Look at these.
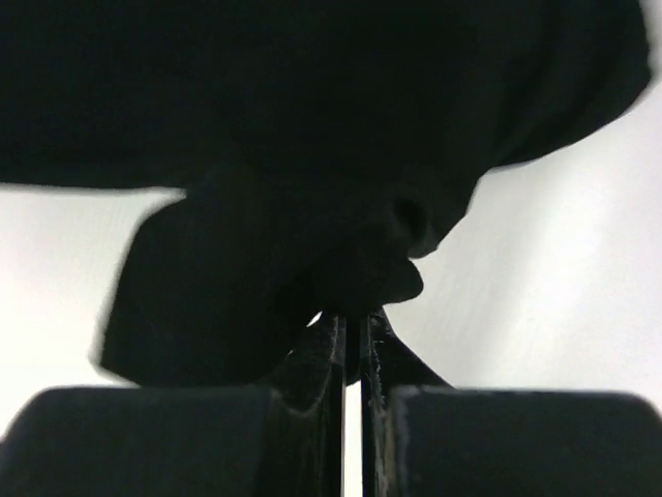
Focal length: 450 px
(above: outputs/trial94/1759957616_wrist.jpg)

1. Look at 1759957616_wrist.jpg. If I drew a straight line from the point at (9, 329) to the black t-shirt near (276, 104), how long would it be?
Just about 25.4 cm.
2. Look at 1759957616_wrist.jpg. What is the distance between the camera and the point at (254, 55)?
The camera is 29.0 cm from the point at (254, 55).
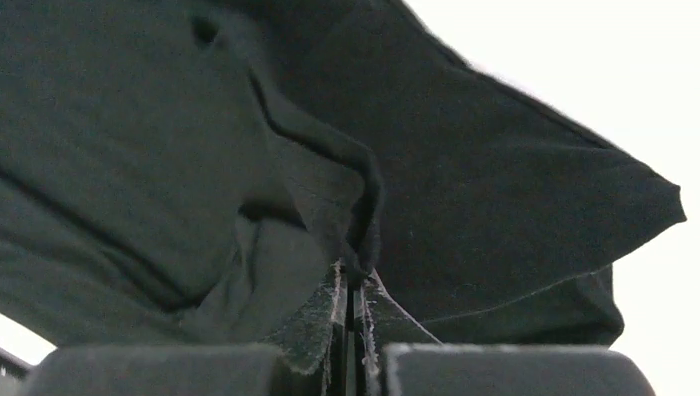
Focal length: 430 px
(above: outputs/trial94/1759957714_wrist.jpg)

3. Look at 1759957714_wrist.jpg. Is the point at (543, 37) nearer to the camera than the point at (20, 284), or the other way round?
The point at (543, 37) is in front.
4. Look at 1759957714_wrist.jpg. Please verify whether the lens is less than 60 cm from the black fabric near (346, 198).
Yes.
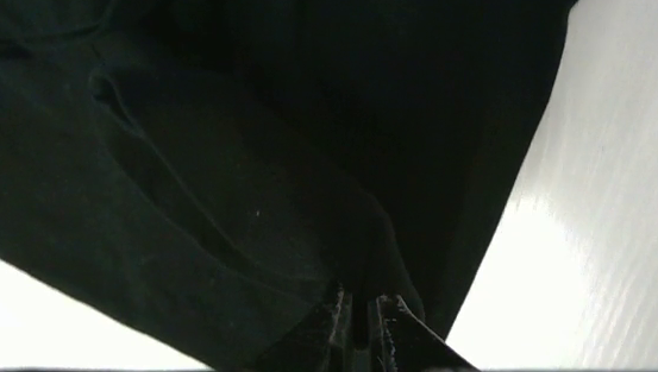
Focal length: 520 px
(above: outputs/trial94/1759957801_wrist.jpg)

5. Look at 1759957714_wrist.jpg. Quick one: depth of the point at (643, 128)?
It's 23.9 cm away.
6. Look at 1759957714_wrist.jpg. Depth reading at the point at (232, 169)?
27.8 cm from the camera.
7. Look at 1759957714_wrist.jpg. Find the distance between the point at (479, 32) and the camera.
The point at (479, 32) sits about 23.7 cm away.
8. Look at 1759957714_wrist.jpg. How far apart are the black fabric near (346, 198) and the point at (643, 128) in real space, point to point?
Close to 17.2 cm.
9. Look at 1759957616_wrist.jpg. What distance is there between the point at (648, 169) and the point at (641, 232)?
It comes to 4.5 cm.
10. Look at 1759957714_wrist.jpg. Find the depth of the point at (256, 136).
26.8 cm.
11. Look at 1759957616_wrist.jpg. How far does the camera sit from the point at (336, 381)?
About 8.0 cm from the camera.
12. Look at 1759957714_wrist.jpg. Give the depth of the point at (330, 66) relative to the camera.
It's roughly 25.0 cm from the lens.
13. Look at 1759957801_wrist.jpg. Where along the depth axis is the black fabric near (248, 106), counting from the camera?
19.5 cm.
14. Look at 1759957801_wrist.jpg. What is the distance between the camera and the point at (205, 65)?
Looks like 20.2 cm.
